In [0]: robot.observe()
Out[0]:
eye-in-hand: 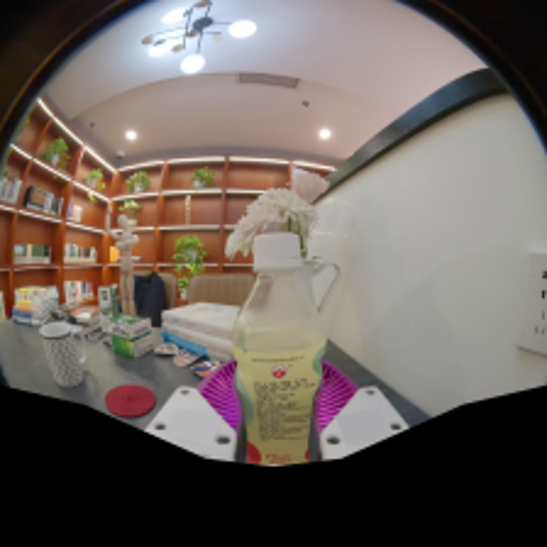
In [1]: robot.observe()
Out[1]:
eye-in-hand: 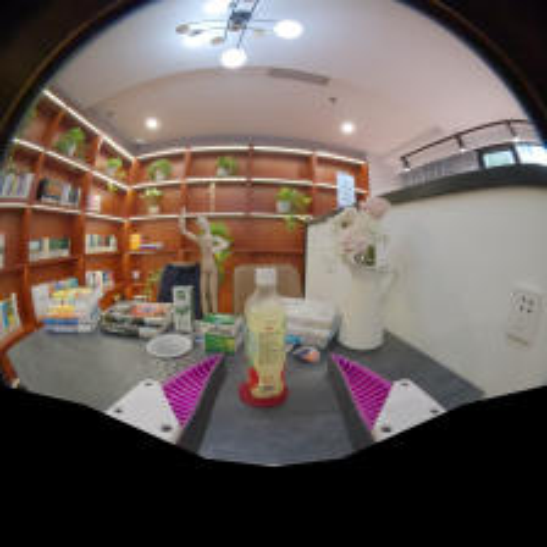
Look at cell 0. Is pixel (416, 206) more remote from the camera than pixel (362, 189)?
Nope.

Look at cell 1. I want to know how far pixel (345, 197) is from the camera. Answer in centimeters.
100.9

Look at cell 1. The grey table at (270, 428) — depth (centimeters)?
24.4

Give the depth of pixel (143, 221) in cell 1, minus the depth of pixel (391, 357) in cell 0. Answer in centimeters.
205.4

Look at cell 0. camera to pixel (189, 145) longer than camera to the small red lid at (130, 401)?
Yep.

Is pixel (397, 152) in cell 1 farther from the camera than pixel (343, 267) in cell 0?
Yep.

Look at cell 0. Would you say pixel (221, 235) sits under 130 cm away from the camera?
Nope.

